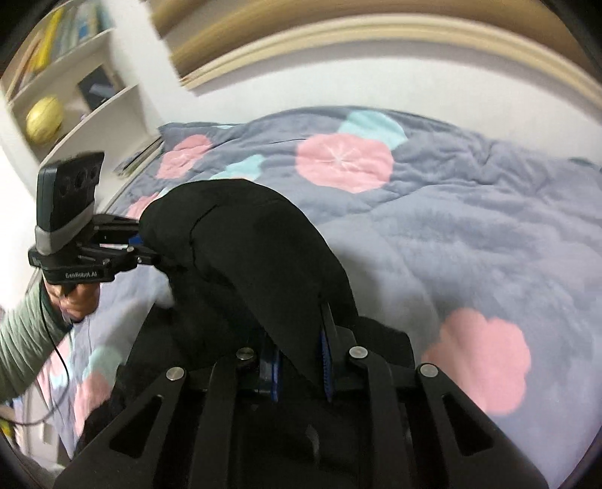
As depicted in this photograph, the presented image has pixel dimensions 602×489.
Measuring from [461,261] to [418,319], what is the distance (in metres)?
0.104

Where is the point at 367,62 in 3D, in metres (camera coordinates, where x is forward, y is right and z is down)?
(0.375, 0.152, -0.425)

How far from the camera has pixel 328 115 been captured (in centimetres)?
50.6

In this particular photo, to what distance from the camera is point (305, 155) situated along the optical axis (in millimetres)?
471

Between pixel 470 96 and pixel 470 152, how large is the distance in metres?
0.155

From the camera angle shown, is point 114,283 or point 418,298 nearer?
point 418,298

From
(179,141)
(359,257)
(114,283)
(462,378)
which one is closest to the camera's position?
(462,378)

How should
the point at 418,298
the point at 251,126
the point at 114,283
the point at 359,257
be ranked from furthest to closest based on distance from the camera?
the point at 251,126 → the point at 114,283 → the point at 359,257 → the point at 418,298

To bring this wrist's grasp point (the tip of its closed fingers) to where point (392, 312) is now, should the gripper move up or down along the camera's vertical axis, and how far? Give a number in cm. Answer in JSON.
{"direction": "down", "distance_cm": 3.8}

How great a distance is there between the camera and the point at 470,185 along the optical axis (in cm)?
30.7

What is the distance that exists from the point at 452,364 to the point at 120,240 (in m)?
0.375

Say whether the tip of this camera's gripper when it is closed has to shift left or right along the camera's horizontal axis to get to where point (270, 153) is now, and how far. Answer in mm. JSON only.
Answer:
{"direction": "left", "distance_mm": 73}

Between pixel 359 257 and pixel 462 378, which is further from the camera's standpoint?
pixel 359 257

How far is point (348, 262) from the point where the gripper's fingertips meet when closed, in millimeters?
198

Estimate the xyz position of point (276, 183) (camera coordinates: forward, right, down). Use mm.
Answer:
(449, -48, -135)

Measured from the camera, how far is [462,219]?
28.6 cm

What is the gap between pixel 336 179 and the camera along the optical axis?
16.21 inches

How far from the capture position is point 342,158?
1.421ft

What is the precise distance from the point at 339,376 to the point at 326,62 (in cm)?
60.4

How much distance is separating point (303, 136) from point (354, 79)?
0.198 metres

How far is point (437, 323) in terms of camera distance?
23.0 cm

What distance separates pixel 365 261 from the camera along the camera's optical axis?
12.16 inches

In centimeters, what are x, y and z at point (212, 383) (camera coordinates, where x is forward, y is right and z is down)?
(5.8, -2.7, 4.0)

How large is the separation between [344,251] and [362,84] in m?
0.421

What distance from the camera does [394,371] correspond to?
69 millimetres

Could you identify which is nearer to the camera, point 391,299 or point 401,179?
point 391,299

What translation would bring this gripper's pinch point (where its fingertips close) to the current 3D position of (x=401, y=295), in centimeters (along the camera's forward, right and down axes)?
(13.6, 12.5, 1.9)
